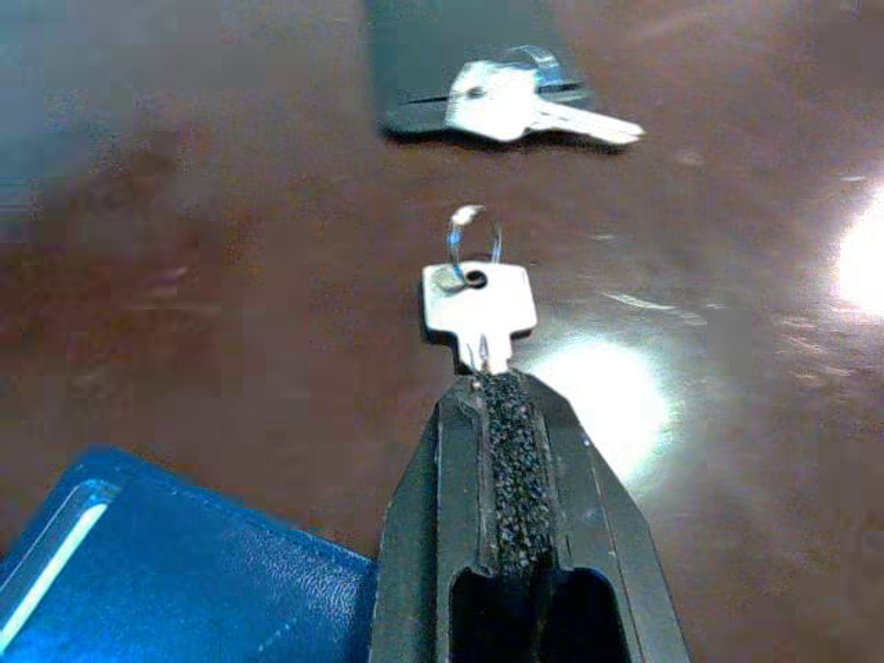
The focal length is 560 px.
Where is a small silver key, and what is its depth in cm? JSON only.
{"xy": [495, 102], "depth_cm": 16.1}
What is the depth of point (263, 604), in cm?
9.3
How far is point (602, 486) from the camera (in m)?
0.08
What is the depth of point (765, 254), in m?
0.14
